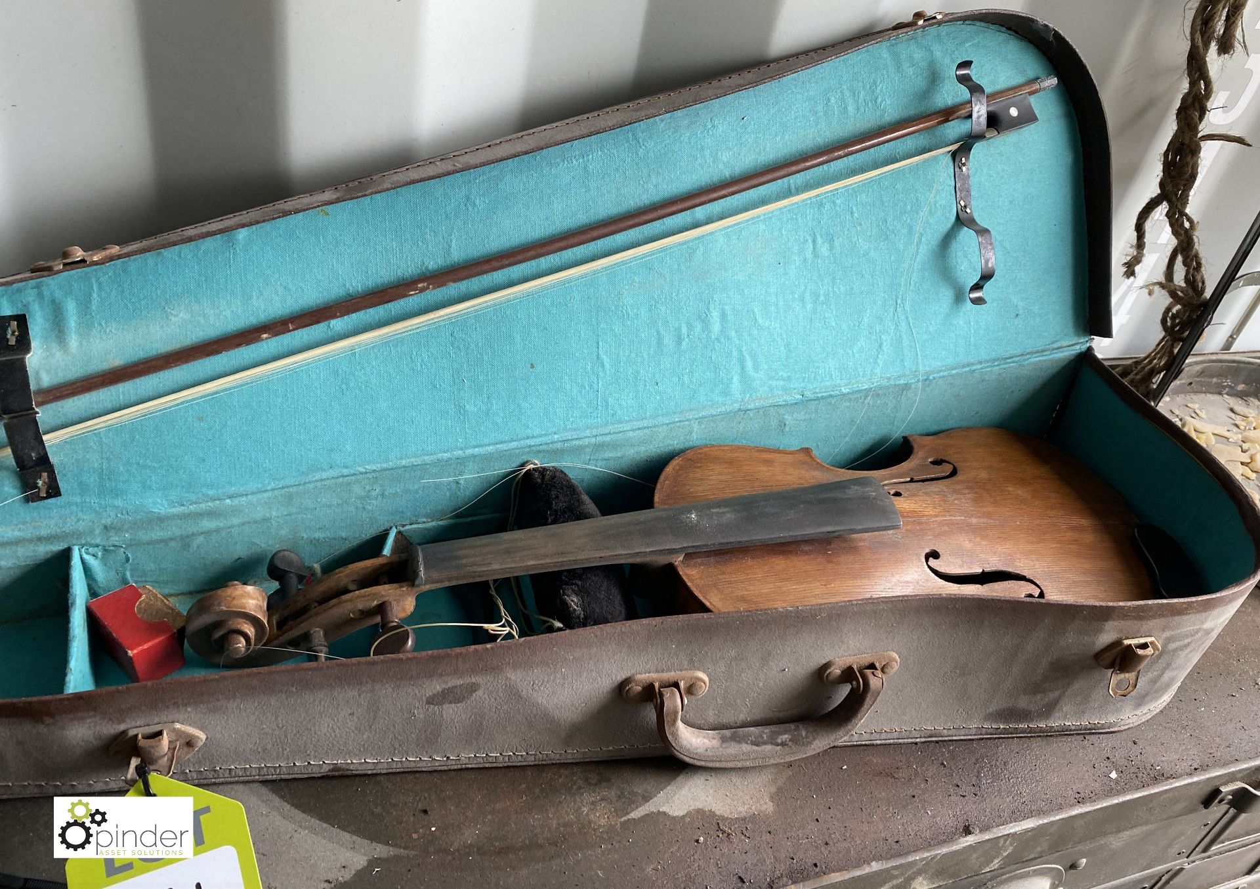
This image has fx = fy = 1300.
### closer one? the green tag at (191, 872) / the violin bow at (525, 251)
Closer: the green tag

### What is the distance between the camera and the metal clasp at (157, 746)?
67.7 cm or so.

